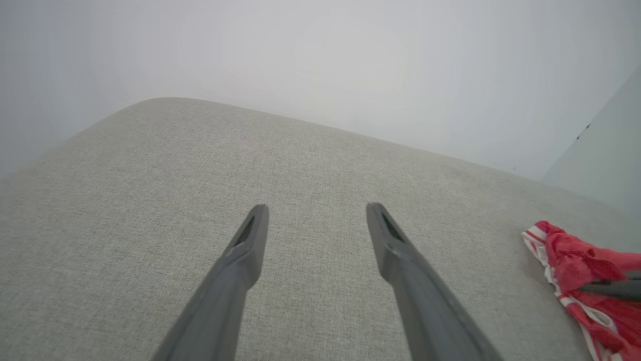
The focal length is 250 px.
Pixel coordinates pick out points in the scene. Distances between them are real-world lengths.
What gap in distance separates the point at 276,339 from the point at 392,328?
0.293ft

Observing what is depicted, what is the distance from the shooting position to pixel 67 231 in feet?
0.64

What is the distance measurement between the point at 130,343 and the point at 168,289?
3.7cm

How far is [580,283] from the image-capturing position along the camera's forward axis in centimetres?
21.6

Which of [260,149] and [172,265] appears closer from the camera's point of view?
[172,265]

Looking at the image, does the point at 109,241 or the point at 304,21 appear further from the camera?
the point at 304,21

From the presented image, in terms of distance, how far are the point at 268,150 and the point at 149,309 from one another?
22.4 centimetres

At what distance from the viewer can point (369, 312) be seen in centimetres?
19.3

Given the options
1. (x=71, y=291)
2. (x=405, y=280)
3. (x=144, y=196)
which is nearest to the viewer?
(x=405, y=280)

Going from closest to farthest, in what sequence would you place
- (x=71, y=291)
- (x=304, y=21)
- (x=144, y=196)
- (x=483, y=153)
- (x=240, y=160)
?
(x=71, y=291)
(x=144, y=196)
(x=240, y=160)
(x=304, y=21)
(x=483, y=153)

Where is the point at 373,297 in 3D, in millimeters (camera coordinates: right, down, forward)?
(45, 103, 202)

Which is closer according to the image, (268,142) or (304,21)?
(268,142)

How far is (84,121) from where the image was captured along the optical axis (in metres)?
0.66

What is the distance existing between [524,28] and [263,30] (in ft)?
1.87

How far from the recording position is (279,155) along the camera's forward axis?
340 mm

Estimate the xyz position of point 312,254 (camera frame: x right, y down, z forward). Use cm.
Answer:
(-0.6, 7.4, 22.2)

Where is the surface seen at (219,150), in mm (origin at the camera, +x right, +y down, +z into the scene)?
(-132, -30, 325)

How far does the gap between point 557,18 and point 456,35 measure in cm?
21.9

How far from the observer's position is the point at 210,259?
20.0cm

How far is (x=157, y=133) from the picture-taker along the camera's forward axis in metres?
0.34

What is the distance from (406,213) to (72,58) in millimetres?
828

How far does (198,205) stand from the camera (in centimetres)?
24.2

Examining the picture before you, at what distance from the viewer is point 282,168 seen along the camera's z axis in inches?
12.40
